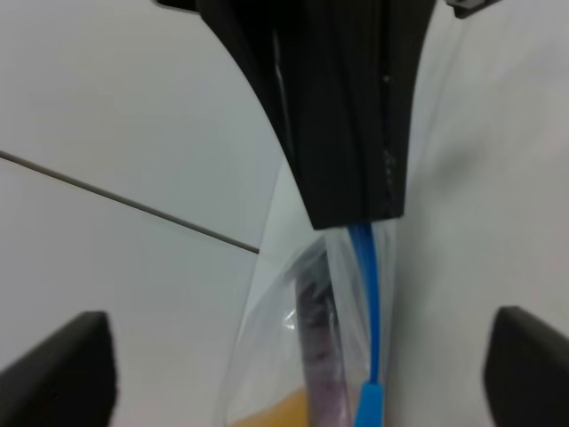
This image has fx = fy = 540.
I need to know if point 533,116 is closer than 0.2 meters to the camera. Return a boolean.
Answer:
false
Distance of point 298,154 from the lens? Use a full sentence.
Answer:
The camera is separated from point 298,154 by 0.155 meters.
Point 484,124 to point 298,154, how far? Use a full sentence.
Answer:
The vector from point 484,124 to point 298,154 has a length of 0.198 meters.
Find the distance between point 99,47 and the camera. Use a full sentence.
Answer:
The camera is separated from point 99,47 by 0.447 meters.
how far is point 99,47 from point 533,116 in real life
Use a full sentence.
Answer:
The distance separating point 533,116 and point 99,47 is roughly 0.338 meters.
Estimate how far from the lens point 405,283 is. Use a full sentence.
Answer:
The distance between the lens and point 405,283 is 0.322 meters.
